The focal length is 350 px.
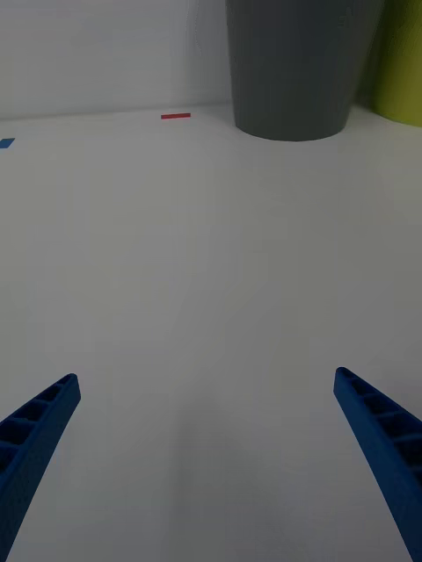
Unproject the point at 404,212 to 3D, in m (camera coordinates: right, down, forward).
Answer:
(0.177, -0.063, 0.311)

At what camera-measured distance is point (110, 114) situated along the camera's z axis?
0.544 metres

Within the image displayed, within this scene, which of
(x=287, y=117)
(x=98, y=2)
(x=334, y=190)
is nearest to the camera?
(x=334, y=190)

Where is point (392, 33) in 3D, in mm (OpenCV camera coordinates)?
(234, -319, 439)

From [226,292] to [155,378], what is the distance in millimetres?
80

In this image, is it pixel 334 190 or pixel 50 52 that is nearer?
pixel 334 190

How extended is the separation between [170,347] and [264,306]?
0.069 meters

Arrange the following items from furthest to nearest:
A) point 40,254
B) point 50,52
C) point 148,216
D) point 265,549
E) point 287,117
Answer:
point 50,52 → point 287,117 → point 148,216 → point 40,254 → point 265,549

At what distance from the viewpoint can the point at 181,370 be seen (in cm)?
20.1

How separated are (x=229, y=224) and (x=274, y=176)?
0.345 ft

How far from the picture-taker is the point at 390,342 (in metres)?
0.209

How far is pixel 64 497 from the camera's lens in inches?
6.11

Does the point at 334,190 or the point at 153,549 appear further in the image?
the point at 334,190

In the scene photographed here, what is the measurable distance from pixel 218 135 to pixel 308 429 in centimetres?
39.9

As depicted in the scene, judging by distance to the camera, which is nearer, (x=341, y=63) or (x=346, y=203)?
(x=346, y=203)

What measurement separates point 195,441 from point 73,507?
0.061 meters

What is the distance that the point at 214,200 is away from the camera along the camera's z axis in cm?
33.8

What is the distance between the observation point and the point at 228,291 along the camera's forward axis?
246mm

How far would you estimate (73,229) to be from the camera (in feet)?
1.021

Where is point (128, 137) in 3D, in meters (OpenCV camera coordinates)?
(-0.111, -0.199, 0.471)

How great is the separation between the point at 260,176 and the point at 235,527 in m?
0.319

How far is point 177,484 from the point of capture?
0.157 m

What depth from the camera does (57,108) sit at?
54.0 centimetres
